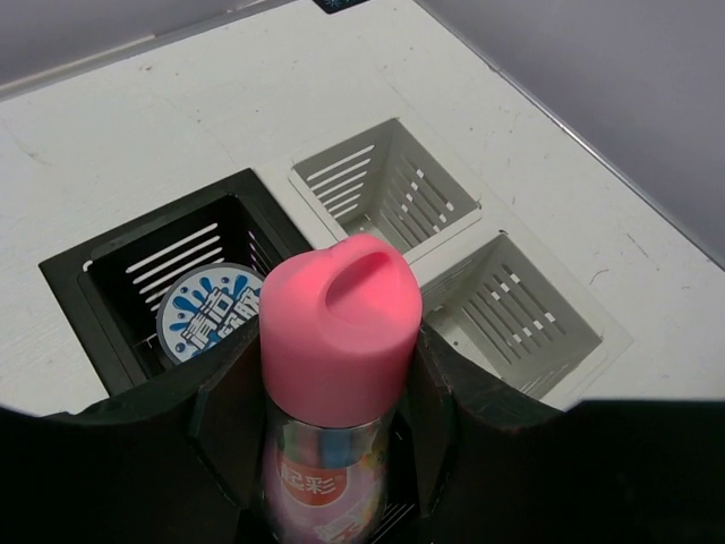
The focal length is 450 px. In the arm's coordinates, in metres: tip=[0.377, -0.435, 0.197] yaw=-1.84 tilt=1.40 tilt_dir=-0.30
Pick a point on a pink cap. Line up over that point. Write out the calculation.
Pink cap: at (340, 329)
Going straight down, the gripper lands at: (338, 326)
Offset right in the picture ≈ -0.004 m
Offset up in the picture ≈ -0.016 m
Picture right, in the arm's axes = (cos(yaw), sin(yaw)) = (cos(-1.84), sin(-1.84)) = (-0.266, -0.964)
Picture up, in the arm's axes = (-sin(yaw), cos(yaw)) = (0.964, -0.266)
Move = offset right * picture right + offset up * picture up = -0.004 * (-0.266, -0.964) + (-0.016) * (0.964, -0.266) = (-0.014, 0.008) m
Target = tip + move = (0.377, -0.435) + (-0.014, 0.008) = (0.363, -0.427) m
Length of the move = sqrt((-0.014)^2 + 0.008^2) = 0.016 m
Lined up before moving (within 0.02 m)? 0.016 < 0.02, so yes
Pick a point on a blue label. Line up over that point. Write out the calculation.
Blue label: at (210, 323)
Going straight down, the gripper lands at: (338, 326)
Offset right in the picture ≈ -0.053 m
Offset up in the picture ≈ 0.031 m
Picture right, in the arm's axes = (cos(yaw), sin(yaw)) = (cos(-1.84), sin(-1.84)) = (-0.266, -0.964)
Picture up, in the arm's axes = (-sin(yaw), cos(yaw)) = (0.964, -0.266)
Move = offset right * picture right + offset up * picture up = -0.053 * (-0.266, -0.964) + 0.031 * (0.964, -0.266) = (0.044, 0.043) m
Target = tip + move = (0.377, -0.435) + (0.044, 0.043) = (0.421, -0.392) m
Length of the move = sqrt(0.044^2 + 0.043^2) = 0.062 m
Lined up before moving (within 0.02 m)? 0.062 >= 0.02, so no
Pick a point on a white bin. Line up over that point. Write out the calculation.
White bin: at (385, 181)
Going straight down, the gripper lands at: (338, 326)
Offset right in the picture ≈ 0.045 m
Offset up in the picture ≈ 0.149 m
Picture right, in the arm's axes = (cos(yaw), sin(yaw)) = (cos(-1.84), sin(-1.84)) = (-0.266, -0.964)
Picture up, in the arm's axes = (-sin(yaw), cos(yaw)) = (0.964, -0.266)
Move = offset right * picture right + offset up * picture up = 0.045 * (-0.266, -0.964) + 0.149 * (0.964, -0.266) = (0.132, -0.083) m
Target = tip + move = (0.377, -0.435) + (0.132, -0.083) = (0.509, -0.518) m
Length of the move = sqrt(0.132^2 + (-0.083)^2) = 0.156 m
Lined up before moving (within 0.02 m)? 0.156 >= 0.02, so no
